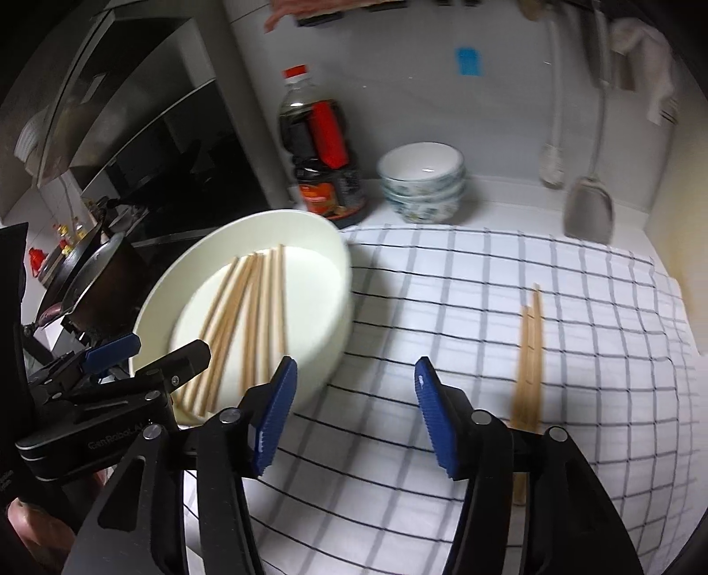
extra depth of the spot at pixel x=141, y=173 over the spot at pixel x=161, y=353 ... 15.4 cm
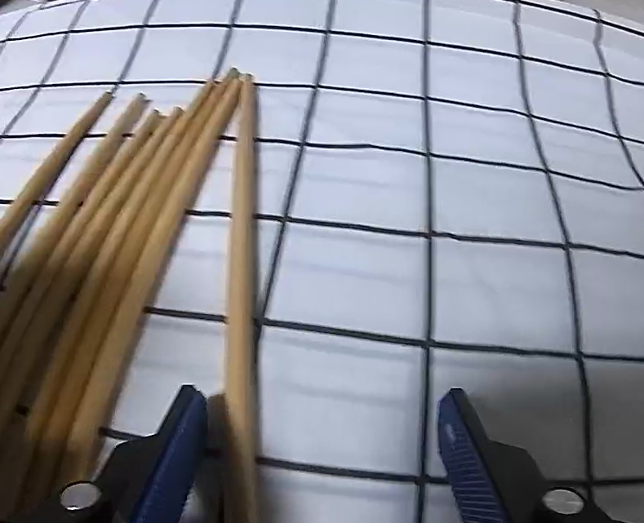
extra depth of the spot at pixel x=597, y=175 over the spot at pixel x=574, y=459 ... 6.5 cm
